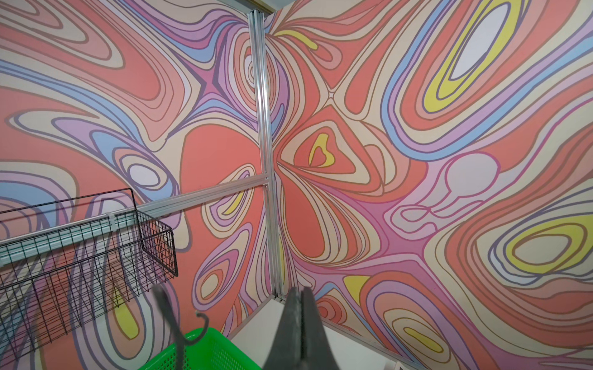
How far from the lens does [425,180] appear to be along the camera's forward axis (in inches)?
19.47

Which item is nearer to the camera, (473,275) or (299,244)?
(473,275)

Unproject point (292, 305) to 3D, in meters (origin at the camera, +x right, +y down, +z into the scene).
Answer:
(-0.001, 0.043, 0.080)

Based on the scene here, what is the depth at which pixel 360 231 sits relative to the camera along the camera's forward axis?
2.025ft

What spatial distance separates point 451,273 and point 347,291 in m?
0.307

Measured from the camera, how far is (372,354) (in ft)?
1.953

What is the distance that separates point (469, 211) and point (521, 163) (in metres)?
0.122

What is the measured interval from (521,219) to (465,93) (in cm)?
26.2

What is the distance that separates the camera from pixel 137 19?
0.454m

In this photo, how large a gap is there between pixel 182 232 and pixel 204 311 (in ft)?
0.805

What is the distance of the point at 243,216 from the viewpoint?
72.8 centimetres

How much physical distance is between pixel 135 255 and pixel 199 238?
0.152m

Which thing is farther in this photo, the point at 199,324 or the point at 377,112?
the point at 199,324

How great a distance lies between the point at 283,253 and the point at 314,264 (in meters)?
0.148

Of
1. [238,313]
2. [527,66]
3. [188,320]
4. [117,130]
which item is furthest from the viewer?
[238,313]

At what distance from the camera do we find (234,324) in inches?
28.58

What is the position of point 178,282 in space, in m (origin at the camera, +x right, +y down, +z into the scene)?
(-0.317, 0.244, 0.567)

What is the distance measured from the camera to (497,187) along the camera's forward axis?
0.423 m

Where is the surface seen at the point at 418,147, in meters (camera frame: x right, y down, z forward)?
(0.288, -0.083, 0.489)

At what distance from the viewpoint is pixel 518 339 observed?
0.456 m

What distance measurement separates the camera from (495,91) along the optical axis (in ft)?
1.294

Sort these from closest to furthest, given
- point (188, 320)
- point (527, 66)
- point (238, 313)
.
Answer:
point (527, 66) < point (188, 320) < point (238, 313)

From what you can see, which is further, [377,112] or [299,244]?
[299,244]
